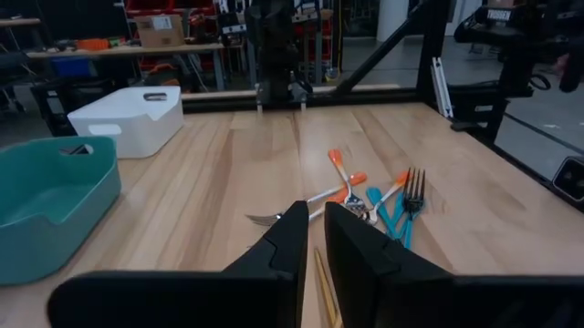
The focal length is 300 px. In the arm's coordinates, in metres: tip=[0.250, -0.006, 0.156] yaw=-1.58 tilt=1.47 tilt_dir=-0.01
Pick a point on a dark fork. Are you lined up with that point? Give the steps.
Dark fork: at (414, 186)
Going straight down, the gripper lands: below the image
Gap right in the image ≈ 0.154 m
Gap up in the image ≈ 0.274 m
Image right, in the arm's axes = (cos(yaw), sin(yaw)) = (cos(-1.58), sin(-1.58)) = (-0.009, -1.000)
Image up, in the arm's axes = (-sin(yaw), cos(yaw)) = (1.000, -0.009)
Move = gap right × image right + gap up × image up = 0.154 × (-0.009, -1.000) + 0.274 × (1.000, -0.009) = (0.273, -0.156) m
Target = tip + move = (0.250, -0.006) + (0.273, -0.156) = (0.523, -0.162) m
Distance to move = √(0.273² + (-0.156)²) = 0.314 m
Lined up (within 0.02 m)? 0.314 ≥ 0.02, so no
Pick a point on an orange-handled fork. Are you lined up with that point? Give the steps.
Orange-handled fork: at (356, 180)
Going straight down, the gripper lands: below the image
Gap right in the image ≈ 0.075 m
Gap up in the image ≈ 0.294 m
Image right, in the arm's axes = (cos(yaw), sin(yaw)) = (cos(-1.58), sin(-1.58)) = (-0.009, -1.000)
Image up, in the arm's axes = (-sin(yaw), cos(yaw)) = (1.000, -0.009)
Move = gap right × image right + gap up × image up = 0.075 × (-0.009, -1.000) + 0.294 × (1.000, -0.009) = (0.293, -0.078) m
Target = tip + move = (0.250, -0.006) + (0.293, -0.078) = (0.543, -0.084) m
Distance to move = √(0.293² + (-0.078)²) = 0.303 m
Lined up (within 0.02 m)? 0.303 ≥ 0.02, so no
